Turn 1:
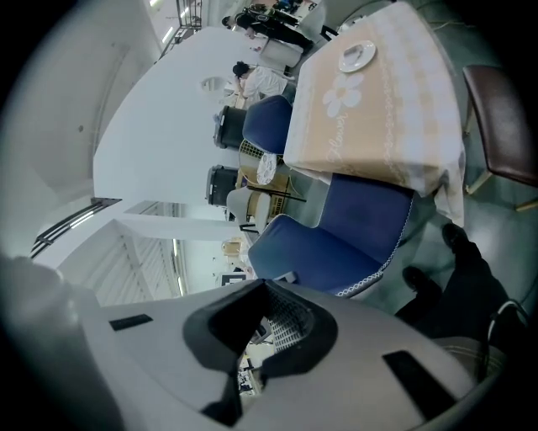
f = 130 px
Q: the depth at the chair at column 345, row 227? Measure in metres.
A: ~0.50 meters
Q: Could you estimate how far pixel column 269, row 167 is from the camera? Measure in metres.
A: ~1.18 meters
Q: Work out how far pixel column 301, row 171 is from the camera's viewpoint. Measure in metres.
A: ~0.66 meters
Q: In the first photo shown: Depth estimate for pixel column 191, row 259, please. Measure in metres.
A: ~4.54 meters
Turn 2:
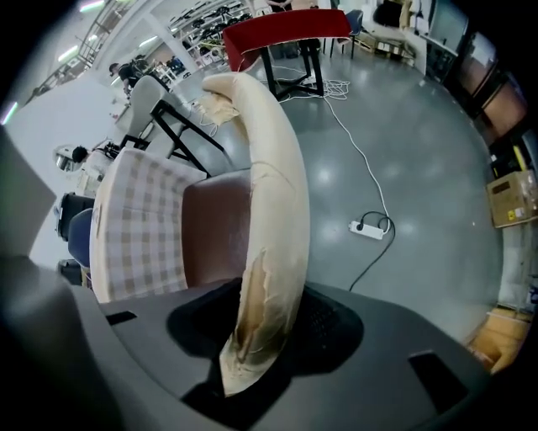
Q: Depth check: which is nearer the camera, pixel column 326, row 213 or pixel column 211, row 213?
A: pixel column 211, row 213
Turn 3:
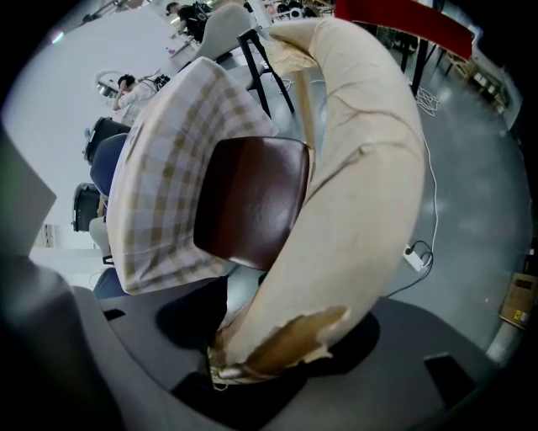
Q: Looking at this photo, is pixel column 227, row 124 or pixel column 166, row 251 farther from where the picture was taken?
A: pixel column 227, row 124
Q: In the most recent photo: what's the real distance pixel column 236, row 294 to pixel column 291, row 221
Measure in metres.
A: ~0.75 meters
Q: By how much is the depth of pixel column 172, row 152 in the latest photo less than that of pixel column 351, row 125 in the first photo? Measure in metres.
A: 0.04 meters
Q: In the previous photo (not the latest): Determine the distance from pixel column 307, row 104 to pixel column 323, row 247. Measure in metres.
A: ~1.15 meters
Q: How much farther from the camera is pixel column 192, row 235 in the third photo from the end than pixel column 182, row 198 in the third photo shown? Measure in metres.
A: 1.30 meters
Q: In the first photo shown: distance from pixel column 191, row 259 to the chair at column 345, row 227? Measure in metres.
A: ~5.45 meters
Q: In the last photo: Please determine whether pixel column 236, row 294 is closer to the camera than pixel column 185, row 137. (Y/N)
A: N
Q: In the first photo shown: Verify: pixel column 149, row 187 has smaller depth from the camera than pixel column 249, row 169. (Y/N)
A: N
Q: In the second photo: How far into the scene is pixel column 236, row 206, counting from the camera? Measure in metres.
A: ~0.37 meters
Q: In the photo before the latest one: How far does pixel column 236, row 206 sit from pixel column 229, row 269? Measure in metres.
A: ~0.19 meters
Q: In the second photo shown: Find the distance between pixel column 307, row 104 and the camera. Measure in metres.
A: ~0.84 meters
